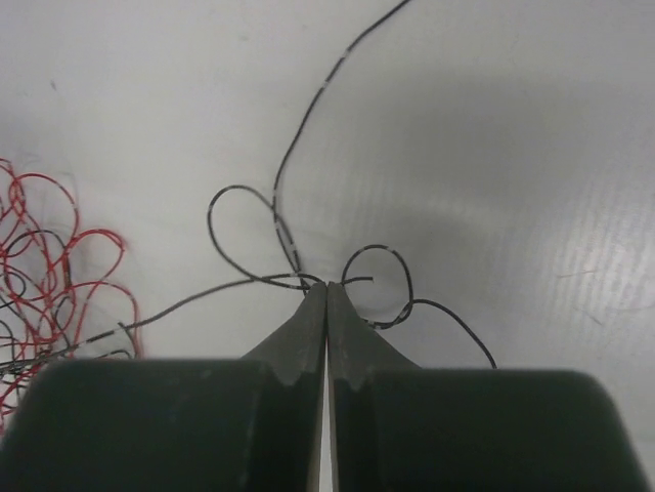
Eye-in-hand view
The spot at pixel [146, 114] closer than 10 centimeters to the lens?
Options: No | Yes
No
The spot at pixel [114, 343] closer than 40 centimeters to the lens?
Options: Yes | No
Yes
The spot at pixel [230, 51] closer than 33 centimeters to the lens?
Options: Yes | No
Yes
The spot at pixel [177, 252] closer than 10 centimeters to the lens?
Options: Yes | No
No
